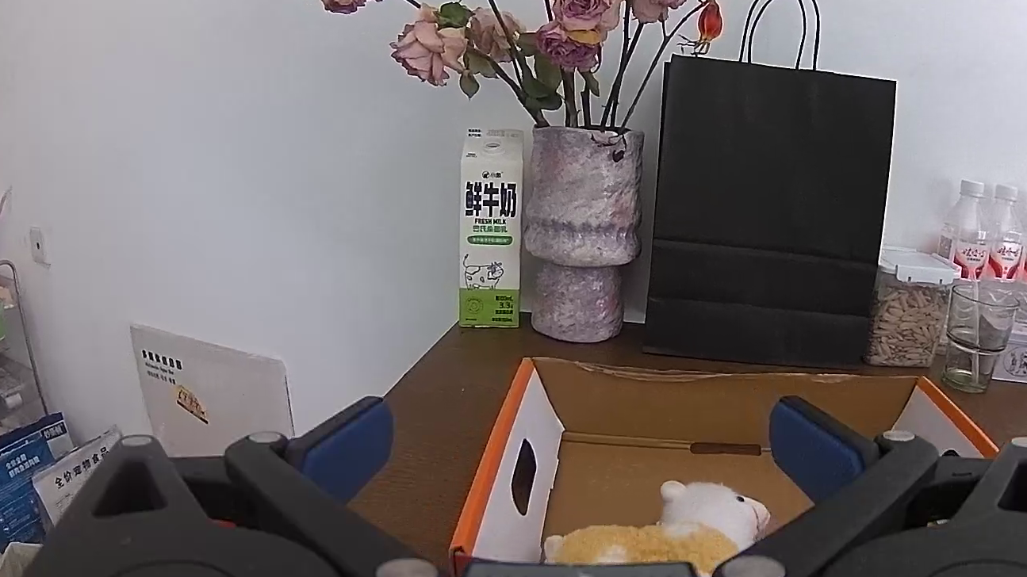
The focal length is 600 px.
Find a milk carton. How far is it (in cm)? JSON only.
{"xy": [492, 199], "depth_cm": 67.4}
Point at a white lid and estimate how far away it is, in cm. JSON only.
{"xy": [910, 266], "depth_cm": 60.1}
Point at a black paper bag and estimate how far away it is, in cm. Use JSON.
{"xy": [774, 162], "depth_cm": 61.0}
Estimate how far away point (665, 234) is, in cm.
63.7
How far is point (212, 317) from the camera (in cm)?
90.1
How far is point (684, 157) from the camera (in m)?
0.623
